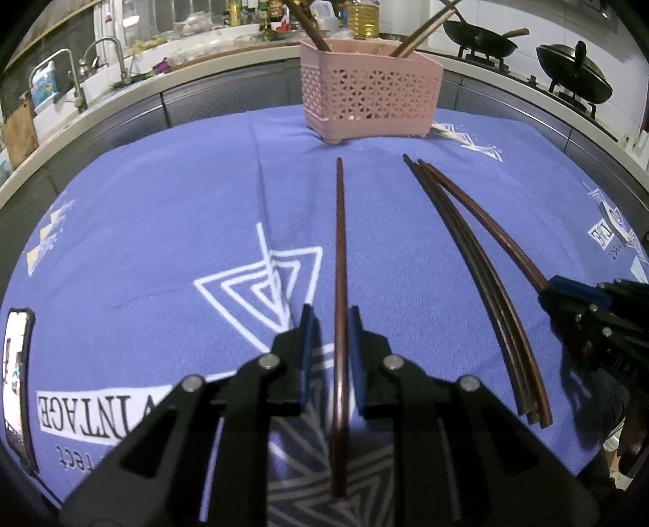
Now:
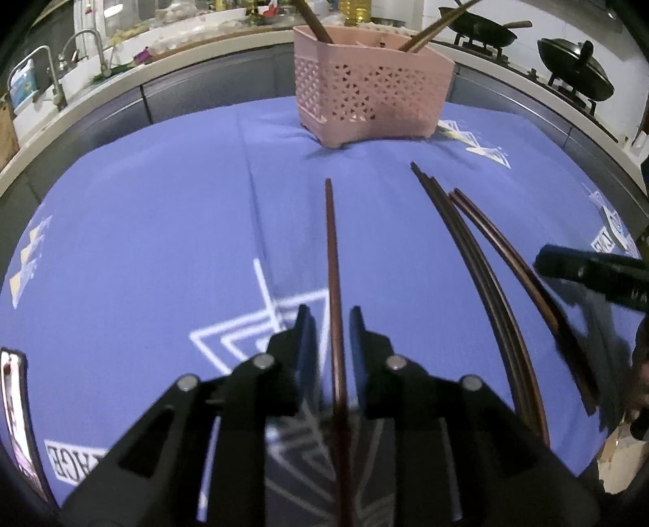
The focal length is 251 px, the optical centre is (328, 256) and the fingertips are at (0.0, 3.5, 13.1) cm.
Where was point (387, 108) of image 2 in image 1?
[382, 108]
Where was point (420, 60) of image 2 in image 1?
[411, 65]
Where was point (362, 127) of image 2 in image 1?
[360, 125]
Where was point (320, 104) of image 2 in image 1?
[322, 105]
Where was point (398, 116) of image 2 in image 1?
[392, 115]
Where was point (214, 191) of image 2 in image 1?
[227, 177]
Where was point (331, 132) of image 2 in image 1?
[332, 130]
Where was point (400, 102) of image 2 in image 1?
[393, 102]
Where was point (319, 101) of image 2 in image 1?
[321, 102]
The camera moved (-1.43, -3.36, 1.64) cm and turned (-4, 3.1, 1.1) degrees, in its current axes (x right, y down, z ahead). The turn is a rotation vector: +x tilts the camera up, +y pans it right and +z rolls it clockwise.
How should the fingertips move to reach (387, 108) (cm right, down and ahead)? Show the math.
In image 1: (382, 108)
Lens distortion: too large to triangulate
Depth ≈ 21.4 cm
Right of the camera ≈ 5.9 cm
Down from the camera ≈ -14.7 cm
From the fingertips = (right, down, depth) − fingertips = (5.9, -14.7, 21.4) − (0.0, 3.5, 13.1) = (5.9, -18.2, 8.3) cm
Would closing now pinch that exact spot? no
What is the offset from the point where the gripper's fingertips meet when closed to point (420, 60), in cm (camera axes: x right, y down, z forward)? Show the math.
In image 1: (411, 65)
Lens distortion: too large to triangulate
Depth ≈ 17.6 cm
Right of the camera ≈ 8.9 cm
Down from the camera ≈ -19.1 cm
From the fingertips = (right, down, depth) − fingertips = (8.9, -19.1, 17.6) − (0.0, 3.5, 13.1) = (8.9, -22.6, 4.5) cm
Would closing now pinch that exact spot? no
